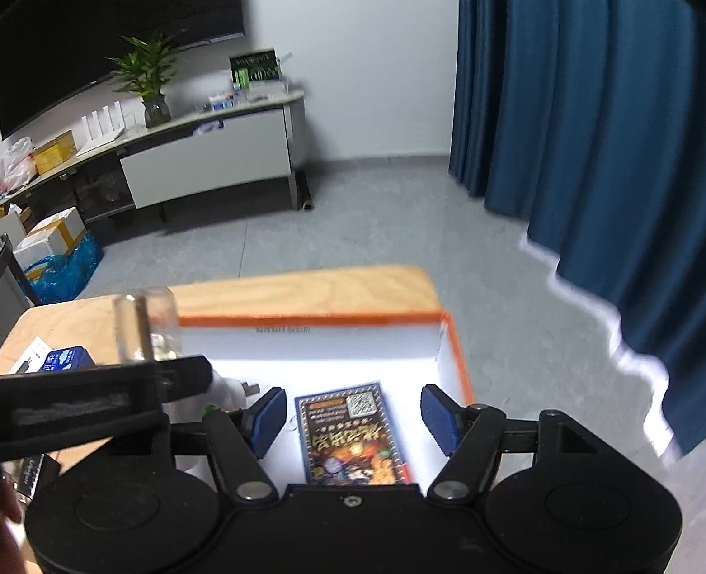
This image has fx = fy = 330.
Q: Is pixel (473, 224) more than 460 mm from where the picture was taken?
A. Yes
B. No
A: A.
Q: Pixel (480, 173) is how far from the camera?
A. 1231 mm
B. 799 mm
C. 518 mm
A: A.
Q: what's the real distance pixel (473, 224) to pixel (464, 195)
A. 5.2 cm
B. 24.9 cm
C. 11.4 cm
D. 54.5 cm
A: B.
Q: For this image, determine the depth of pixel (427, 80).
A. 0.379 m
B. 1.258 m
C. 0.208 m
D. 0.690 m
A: B.
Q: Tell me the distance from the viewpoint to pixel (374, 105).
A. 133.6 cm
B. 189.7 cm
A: A.
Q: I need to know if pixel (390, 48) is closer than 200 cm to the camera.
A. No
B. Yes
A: B.
